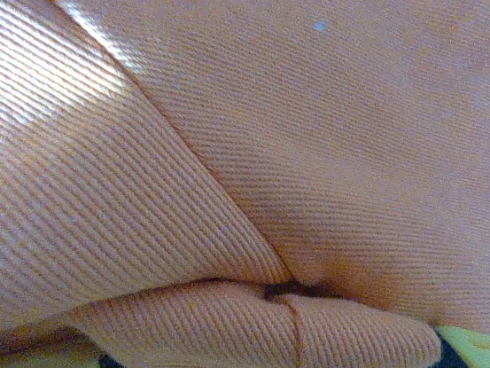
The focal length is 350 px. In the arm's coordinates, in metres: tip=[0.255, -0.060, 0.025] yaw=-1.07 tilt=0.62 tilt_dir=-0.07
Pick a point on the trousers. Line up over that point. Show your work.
Trousers: at (354, 347)
Where the gripper would land: (287, 321)
Gap right in the image ≈ 0.007 m
Gap up in the image ≈ 0.001 m
Image right, in the arm's axes = (cos(yaw), sin(yaw)) = (cos(-1.07), sin(-1.07)) = (0.480, -0.877)
Image up, in the arm's axes = (-sin(yaw), cos(yaw)) = (0.877, 0.480)
Move = gap right · image right + gap up · image up = 0.007 · (0.480, -0.877) + 0.001 · (0.877, 0.480) = (0.004, -0.006) m
New position = tip + move = (0.255, -0.060) + (0.004, -0.006) = (0.259, -0.066) m
Length of the move = √(0.004² + (-0.006)²) = 0.007 m
Lined up already (within 0.02 m)? 0.007 < 0.02, so yes
